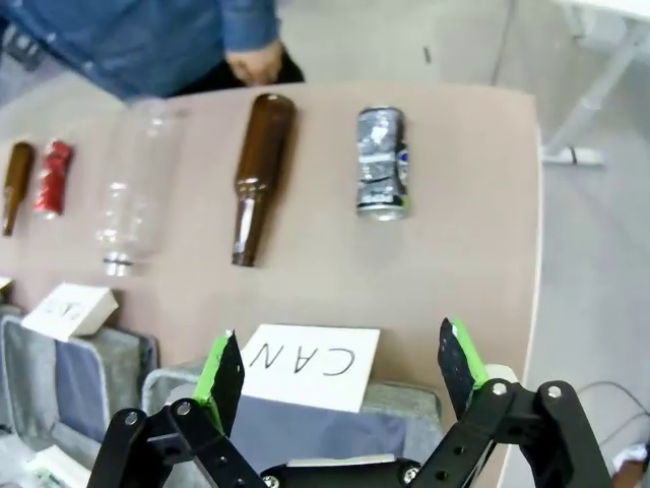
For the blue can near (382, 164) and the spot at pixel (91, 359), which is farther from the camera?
I think the spot at pixel (91, 359).
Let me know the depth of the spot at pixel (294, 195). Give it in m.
Somewhere near 0.414 m.
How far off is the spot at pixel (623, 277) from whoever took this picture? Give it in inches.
About 41.0 in from the camera.
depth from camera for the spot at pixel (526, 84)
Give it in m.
It's about 1.187 m away.
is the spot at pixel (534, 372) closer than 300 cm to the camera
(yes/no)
Yes
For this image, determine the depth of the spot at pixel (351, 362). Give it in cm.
Approximately 31.0 cm.
